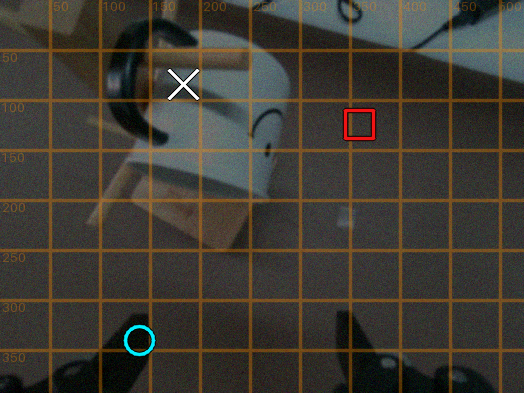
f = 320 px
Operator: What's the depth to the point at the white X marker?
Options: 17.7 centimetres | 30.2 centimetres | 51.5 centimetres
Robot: 17.7 centimetres
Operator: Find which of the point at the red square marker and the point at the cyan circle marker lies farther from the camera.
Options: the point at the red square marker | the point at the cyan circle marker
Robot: the point at the red square marker
